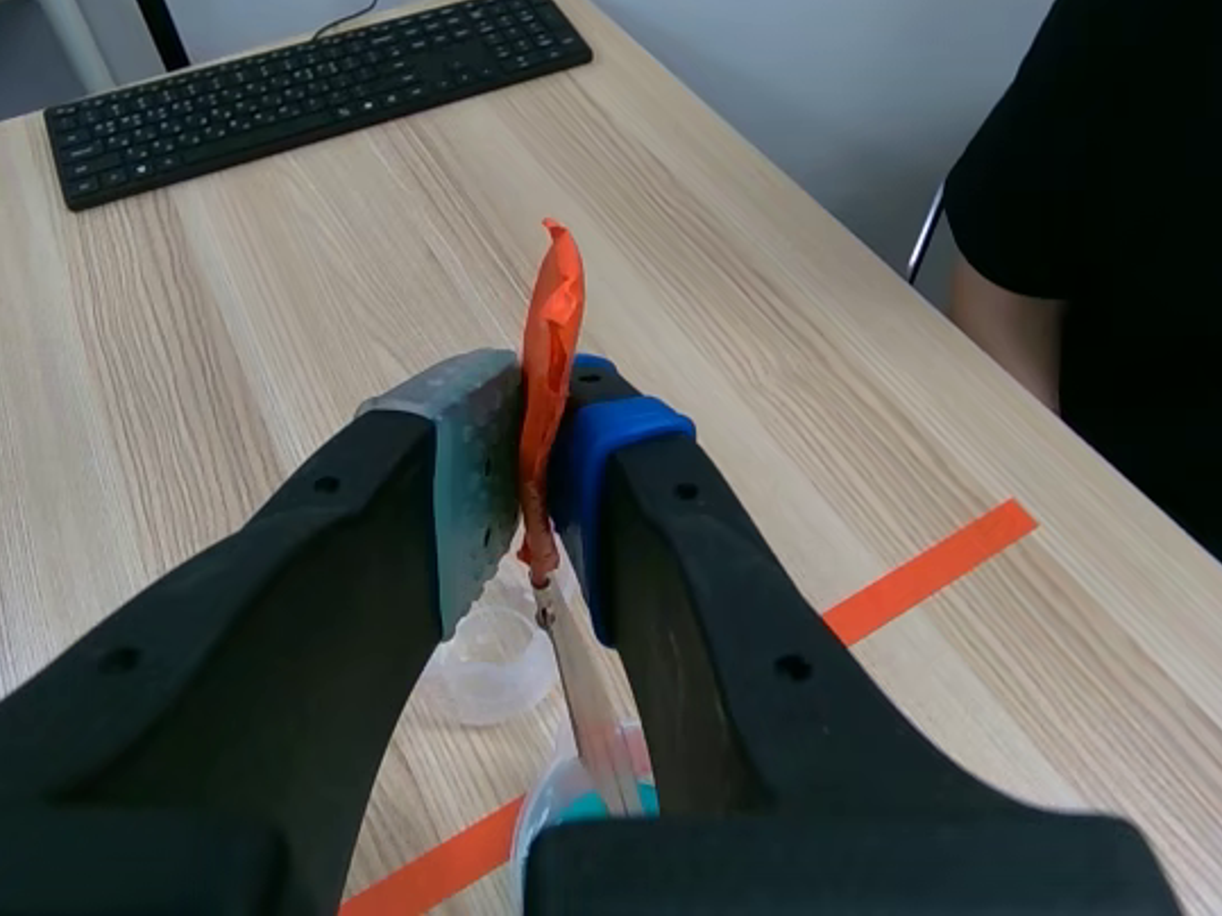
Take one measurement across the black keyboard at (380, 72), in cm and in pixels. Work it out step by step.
True size ≈ 41.8 cm
Edges: (54, 162), (568, 21)
Size in pixels = √((568 - 54)² + (162 - 21)²) = 533 px
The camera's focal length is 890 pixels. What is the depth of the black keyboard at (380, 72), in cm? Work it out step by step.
Distance from the camera = focal length × true size / size in pixels = 890 × 41.8 / 533 = 69.8 cm
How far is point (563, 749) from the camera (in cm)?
40.3
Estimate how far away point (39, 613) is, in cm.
44.4
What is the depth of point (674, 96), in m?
0.722
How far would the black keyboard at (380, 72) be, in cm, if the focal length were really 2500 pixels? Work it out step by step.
Distance from the camera = focal length × true size / size in pixels = 2500 × 41.8 / 533 = 196.1 cm
